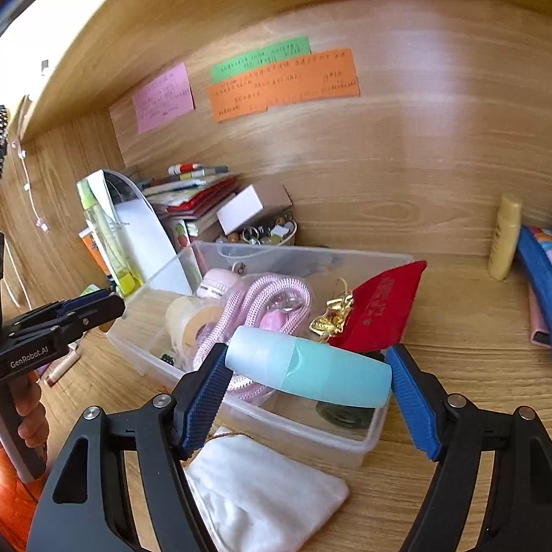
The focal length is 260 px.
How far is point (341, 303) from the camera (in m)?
0.212
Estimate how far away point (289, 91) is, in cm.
25.9
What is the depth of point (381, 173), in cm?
29.2
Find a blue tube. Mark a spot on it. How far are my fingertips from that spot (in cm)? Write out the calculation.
Where the fingertips would meet: at (309, 355), depth ~ 12.9 cm
Blue tube: at (308, 367), depth ~ 10.0 cm
Forward = object depth - fingertip depth = 10.0 - 12.9 = -2.9 cm
Right of the fingertips ~ -0.1 cm
Down from the fingertips ~ -0.3 cm
Total distance = sqrt(forward**2 + right**2 + down**2) = sqrt((-2.9)**2 + (-0.1)**2 + (-0.3)**2) = 2.9 cm
